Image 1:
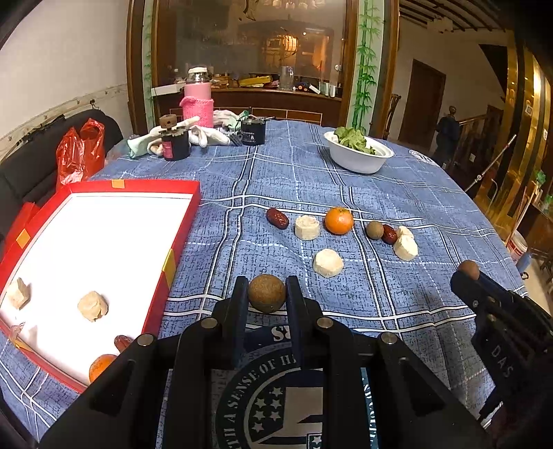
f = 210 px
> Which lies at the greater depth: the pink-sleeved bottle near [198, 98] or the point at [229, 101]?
The point at [229, 101].
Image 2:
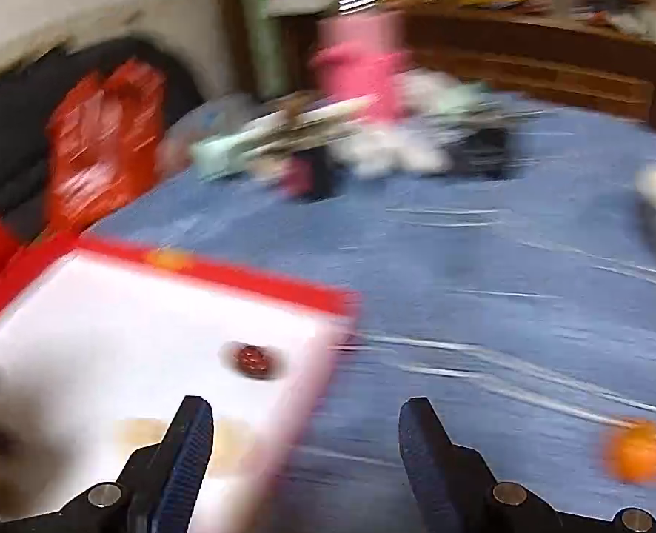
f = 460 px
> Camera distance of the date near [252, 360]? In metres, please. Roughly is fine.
0.24 metres.
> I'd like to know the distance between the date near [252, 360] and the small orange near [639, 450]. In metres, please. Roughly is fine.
0.20 metres.
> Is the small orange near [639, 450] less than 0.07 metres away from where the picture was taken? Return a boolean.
False
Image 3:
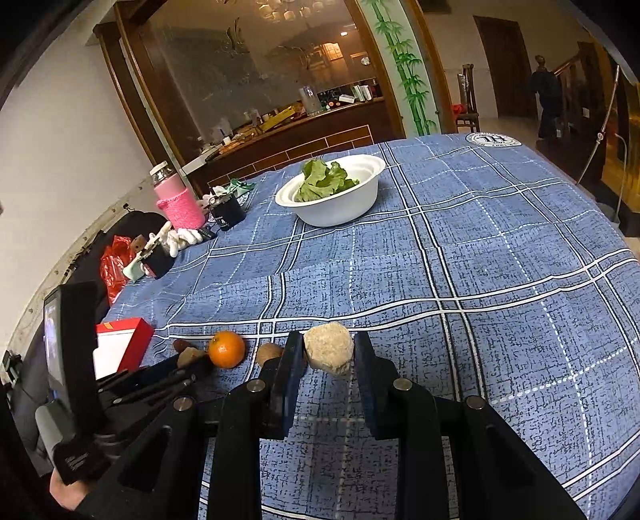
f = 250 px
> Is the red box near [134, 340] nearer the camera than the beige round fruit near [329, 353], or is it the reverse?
The beige round fruit.
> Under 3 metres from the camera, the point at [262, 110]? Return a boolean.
True
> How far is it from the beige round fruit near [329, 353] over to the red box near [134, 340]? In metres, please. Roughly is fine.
0.29 metres.
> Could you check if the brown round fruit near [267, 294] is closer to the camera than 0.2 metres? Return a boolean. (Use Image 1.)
True
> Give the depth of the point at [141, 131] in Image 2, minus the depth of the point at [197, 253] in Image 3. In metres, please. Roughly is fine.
0.38 metres.
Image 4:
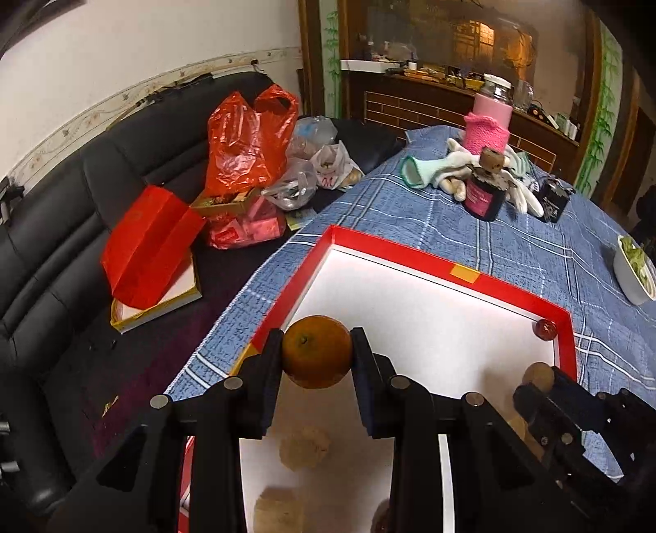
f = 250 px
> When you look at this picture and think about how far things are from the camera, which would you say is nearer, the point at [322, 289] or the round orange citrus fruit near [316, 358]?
The round orange citrus fruit near [316, 358].
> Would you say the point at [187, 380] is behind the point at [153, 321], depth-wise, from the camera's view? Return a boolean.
False
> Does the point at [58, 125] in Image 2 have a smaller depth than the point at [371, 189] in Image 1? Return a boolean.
False
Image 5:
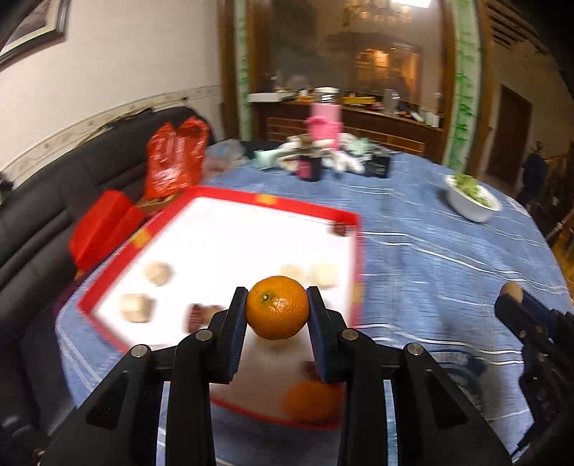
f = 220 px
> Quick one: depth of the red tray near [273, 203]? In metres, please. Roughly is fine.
0.32 metres.
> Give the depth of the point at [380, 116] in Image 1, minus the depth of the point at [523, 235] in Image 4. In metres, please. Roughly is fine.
0.79 metres.
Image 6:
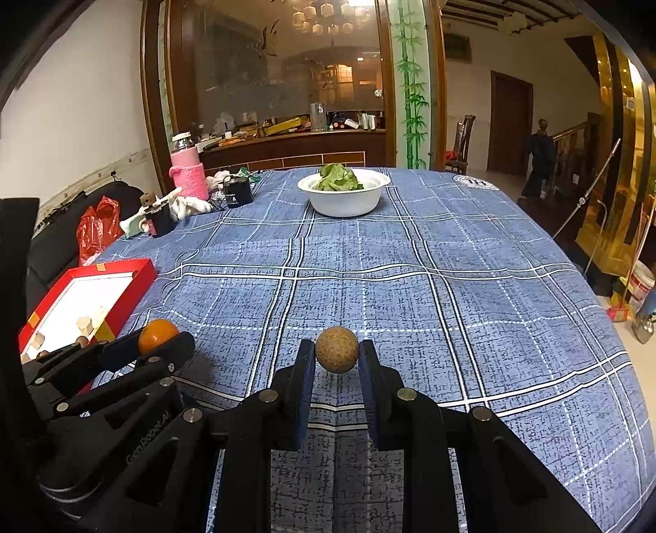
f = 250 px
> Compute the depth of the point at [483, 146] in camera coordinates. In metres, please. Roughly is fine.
3.52 metres.
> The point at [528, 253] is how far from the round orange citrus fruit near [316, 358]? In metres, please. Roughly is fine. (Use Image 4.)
0.30 metres.
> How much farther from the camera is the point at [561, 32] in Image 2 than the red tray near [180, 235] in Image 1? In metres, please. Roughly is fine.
0.71 metres.
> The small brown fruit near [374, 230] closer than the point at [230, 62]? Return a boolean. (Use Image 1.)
True
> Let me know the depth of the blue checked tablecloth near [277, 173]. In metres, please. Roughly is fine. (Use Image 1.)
0.34 metres.
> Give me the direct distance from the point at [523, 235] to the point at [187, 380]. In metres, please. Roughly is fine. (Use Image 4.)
0.41 metres.
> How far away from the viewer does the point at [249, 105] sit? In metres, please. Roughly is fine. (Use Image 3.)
1.08 metres.
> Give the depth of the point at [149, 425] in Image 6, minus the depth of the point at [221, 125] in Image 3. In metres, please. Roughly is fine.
-1.12 metres.
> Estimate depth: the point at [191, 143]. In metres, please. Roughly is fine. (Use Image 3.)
1.24 metres.
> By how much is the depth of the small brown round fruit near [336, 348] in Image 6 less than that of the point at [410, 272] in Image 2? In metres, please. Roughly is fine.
0.20 metres.
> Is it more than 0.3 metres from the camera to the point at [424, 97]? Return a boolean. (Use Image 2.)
True
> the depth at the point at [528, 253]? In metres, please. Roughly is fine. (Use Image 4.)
0.23 metres.
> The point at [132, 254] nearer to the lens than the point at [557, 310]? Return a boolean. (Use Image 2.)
False
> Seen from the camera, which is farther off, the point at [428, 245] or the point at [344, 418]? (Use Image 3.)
The point at [428, 245].
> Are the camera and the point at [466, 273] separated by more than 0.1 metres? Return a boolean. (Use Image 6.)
True
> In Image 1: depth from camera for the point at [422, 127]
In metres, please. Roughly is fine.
3.48 metres.
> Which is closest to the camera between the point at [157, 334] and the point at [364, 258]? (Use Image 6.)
The point at [157, 334].
